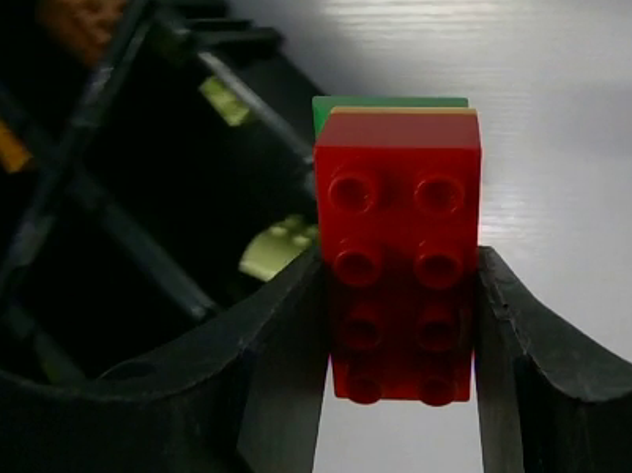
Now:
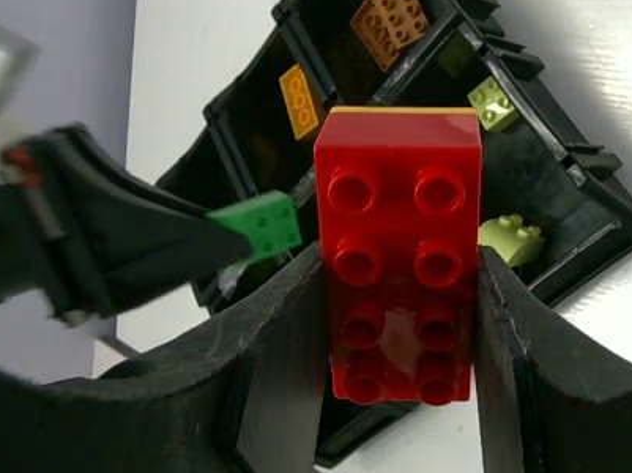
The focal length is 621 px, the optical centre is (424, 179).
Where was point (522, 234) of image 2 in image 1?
[301, 240]
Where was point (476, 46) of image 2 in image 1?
[184, 36]
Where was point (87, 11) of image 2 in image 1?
out of view
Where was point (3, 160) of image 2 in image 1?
out of view
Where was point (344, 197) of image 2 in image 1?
moved
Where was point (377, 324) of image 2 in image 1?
moved
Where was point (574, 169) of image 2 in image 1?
hidden
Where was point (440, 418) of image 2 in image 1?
hidden
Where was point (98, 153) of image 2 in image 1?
out of view
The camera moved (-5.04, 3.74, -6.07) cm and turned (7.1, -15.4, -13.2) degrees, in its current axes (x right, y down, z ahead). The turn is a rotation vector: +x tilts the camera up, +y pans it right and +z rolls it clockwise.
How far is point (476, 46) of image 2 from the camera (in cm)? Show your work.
Same point in image 1: (184, 36)
Lens distortion: small
With the camera's turn undone = (184, 36) rotated by (-7.1, 15.4, 13.2) degrees = (390, 92)
Shift in x = 390 − 476 = -86 px
Pixels from centre = 390 − 424 = -34 px
Depth = (focal length × move right − pixels from centre × move ahead) / shift = (621 × (-5.04) − (-34) × (-6.07)) / (-86) = (-3129.84 − 206.38) / (-86) = -3336.22 / (-86) = 38.8 cm
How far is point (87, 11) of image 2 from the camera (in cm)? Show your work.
Same point in image 1: out of view, so can't triangulate
Depth by eye ≈ 77.8 cm
